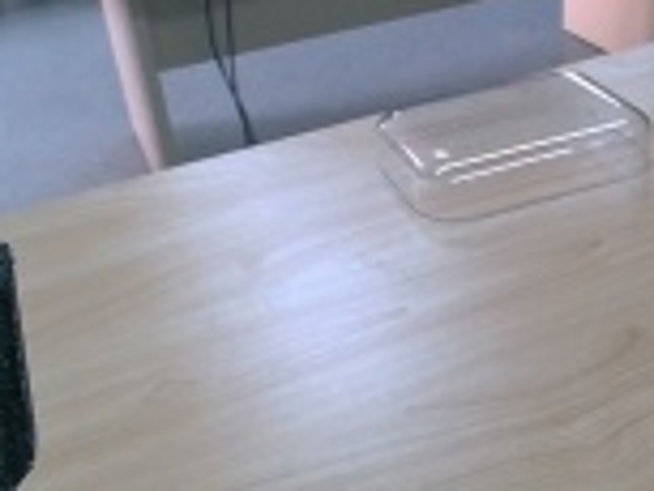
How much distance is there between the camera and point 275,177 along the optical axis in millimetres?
502

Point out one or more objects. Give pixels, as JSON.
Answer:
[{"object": "clear lid", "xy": [515, 138]}]

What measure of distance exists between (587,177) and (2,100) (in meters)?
2.165

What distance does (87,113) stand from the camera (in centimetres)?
223.4

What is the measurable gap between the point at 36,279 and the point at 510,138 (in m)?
0.243

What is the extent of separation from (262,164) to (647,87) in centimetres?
22.7

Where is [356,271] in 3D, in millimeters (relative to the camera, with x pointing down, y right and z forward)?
(12, 14, 418)

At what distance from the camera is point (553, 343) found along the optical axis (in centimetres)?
35.7

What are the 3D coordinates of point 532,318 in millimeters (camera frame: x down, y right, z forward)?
(30, 84, 372)

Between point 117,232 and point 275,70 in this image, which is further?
point 275,70

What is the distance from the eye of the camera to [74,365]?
0.391 m

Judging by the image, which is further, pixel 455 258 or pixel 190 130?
pixel 190 130

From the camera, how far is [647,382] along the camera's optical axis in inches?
13.04

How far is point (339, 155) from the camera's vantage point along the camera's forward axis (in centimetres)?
51.4

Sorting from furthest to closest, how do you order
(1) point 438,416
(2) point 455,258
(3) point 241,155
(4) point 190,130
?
(4) point 190,130 > (3) point 241,155 > (2) point 455,258 > (1) point 438,416

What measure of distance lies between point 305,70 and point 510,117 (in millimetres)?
1423

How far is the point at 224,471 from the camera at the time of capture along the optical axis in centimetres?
32.8

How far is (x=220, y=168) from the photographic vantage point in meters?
0.522
